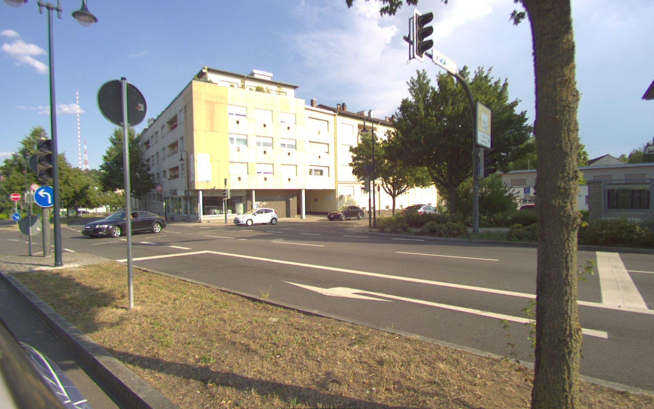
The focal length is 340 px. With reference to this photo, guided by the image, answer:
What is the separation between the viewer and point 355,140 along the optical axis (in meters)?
45.7

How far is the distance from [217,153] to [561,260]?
29743 millimetres

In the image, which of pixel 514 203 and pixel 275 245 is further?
pixel 514 203

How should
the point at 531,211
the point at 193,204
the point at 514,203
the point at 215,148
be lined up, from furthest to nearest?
the point at 193,204
the point at 215,148
the point at 514,203
the point at 531,211

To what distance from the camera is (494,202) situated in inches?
730

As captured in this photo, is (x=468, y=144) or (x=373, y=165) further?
(x=373, y=165)

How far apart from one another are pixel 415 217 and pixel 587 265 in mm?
11291

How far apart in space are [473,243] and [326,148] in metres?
30.7

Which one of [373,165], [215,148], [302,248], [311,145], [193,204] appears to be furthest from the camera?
[311,145]

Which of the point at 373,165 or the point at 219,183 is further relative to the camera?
the point at 219,183

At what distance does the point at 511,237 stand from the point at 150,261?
1219 centimetres

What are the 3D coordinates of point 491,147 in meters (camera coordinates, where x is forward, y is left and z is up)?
(14.60, -7.28, 2.34)

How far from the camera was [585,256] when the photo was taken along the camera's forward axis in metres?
9.37

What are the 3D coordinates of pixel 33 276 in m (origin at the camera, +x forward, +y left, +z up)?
(7.01, 5.95, -1.47)

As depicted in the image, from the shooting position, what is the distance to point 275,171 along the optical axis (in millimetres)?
36461

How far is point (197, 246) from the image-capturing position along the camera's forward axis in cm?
1364

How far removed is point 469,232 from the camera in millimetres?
14263

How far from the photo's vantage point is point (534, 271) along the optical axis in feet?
24.4

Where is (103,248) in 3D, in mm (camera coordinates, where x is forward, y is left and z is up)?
(13261, 8542, -1715)

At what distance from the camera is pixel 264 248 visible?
1260 centimetres

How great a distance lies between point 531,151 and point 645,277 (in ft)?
39.8

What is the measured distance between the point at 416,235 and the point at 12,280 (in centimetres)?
1340

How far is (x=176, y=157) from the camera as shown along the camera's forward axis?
37.6 meters
